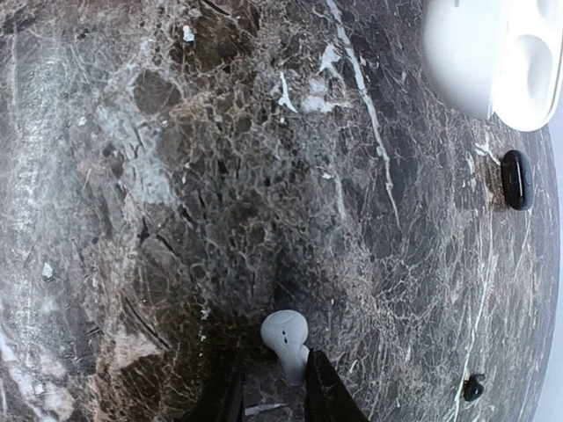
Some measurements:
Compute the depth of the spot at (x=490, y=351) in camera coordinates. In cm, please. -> 19 centimetres
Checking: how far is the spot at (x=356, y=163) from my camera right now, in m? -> 0.13 metres
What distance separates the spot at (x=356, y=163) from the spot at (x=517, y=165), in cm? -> 18 centimetres
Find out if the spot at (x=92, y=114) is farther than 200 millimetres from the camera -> No
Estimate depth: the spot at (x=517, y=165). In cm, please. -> 19 centimetres
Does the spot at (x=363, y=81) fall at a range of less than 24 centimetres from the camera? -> Yes
